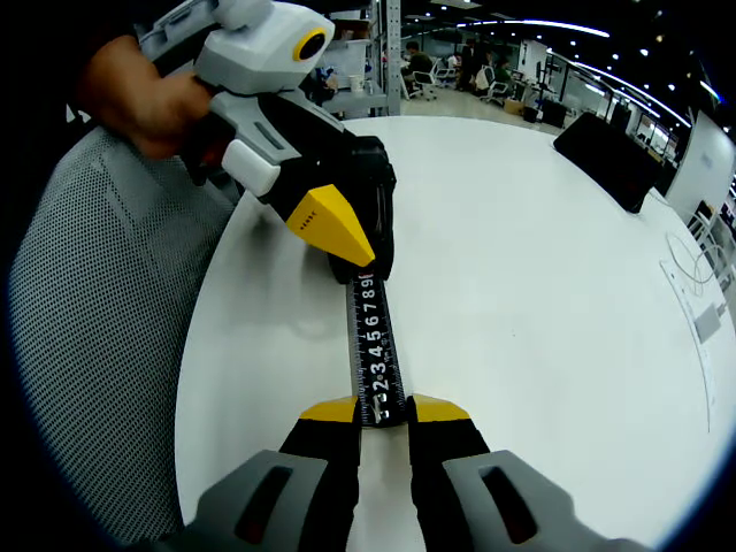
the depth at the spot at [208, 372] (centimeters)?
Roughly 13.4 centimetres from the viewpoint.
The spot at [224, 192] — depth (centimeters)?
24.5 centimetres.
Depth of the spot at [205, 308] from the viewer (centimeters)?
Roughly 16.5 centimetres.
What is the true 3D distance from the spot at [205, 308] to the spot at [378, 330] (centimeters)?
14.6 centimetres or so.
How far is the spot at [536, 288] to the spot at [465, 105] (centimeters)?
Straight line: 426.3 centimetres.
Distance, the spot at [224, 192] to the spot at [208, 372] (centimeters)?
21.8 centimetres
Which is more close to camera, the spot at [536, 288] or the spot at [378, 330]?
It looks like the spot at [378, 330] is nearer.
